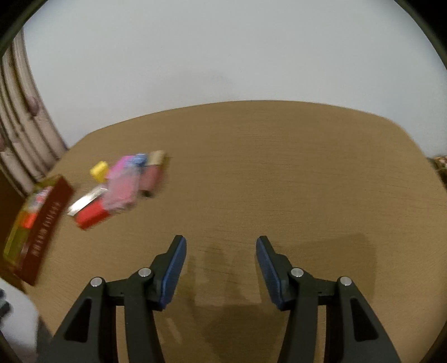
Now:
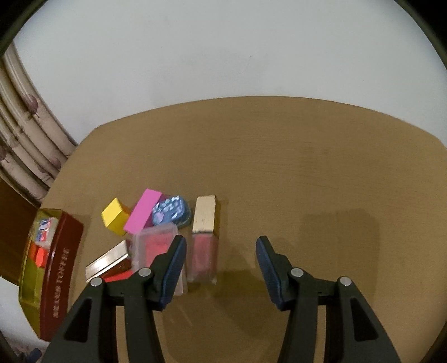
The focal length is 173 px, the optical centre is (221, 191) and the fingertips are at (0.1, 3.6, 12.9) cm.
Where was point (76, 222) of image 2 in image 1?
[68, 185]
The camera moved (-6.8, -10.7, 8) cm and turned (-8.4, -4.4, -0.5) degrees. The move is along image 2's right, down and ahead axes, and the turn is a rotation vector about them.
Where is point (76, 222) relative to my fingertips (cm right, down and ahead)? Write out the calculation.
Match in image 1: (68, 185)
Lens distortion: too large to triangulate
Depth by eye ≈ 20.2 cm
Right of the camera ≈ -23.2 cm
Down from the camera ≈ 5.0 cm
From the fingertips = (right, down, depth) - fingertips = (-23.2, 5.0, 20.2) - (0.1, 3.6, 12.9) = (-23.3, 1.4, 7.3) cm
Is that point where the fingertips would close? no
